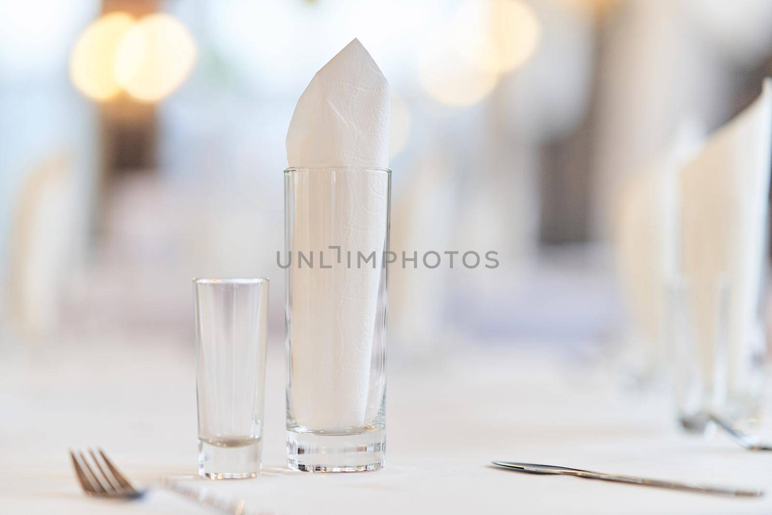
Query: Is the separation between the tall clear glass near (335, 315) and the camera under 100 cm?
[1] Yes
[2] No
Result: 1
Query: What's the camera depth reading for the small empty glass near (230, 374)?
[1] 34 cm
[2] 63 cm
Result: 2
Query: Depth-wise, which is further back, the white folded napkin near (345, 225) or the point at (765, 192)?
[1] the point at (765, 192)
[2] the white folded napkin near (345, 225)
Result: 1
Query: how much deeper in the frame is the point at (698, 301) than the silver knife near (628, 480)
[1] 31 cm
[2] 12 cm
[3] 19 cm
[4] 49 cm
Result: 3
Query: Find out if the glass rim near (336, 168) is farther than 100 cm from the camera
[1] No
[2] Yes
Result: 1
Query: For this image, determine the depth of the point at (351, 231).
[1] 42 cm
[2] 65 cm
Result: 2
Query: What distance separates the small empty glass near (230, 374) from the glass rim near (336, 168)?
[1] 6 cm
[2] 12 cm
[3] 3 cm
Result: 2
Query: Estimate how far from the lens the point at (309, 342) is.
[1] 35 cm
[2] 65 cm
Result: 2
